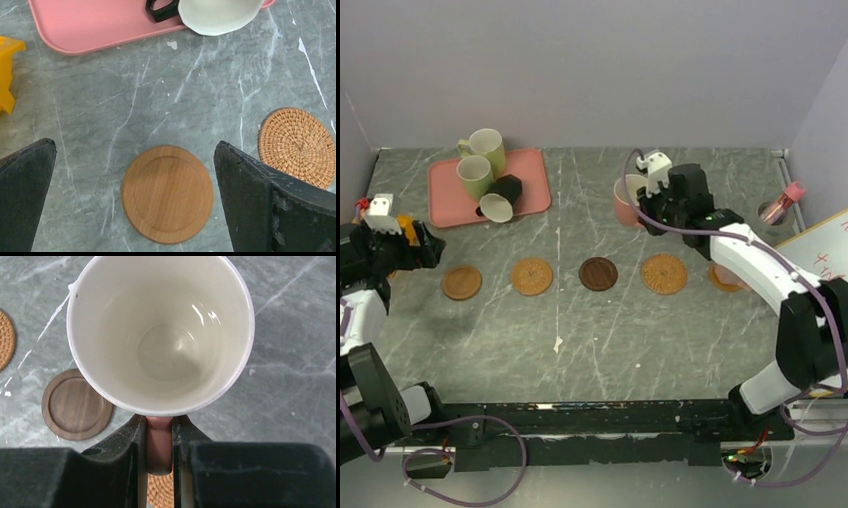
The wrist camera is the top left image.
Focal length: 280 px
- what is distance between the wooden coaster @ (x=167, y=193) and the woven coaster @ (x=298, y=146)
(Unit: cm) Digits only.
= 16.2
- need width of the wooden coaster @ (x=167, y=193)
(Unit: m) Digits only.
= 0.090
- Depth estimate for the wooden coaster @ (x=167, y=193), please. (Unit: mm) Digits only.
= 268
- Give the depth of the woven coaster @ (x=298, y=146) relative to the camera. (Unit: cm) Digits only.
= 31.4
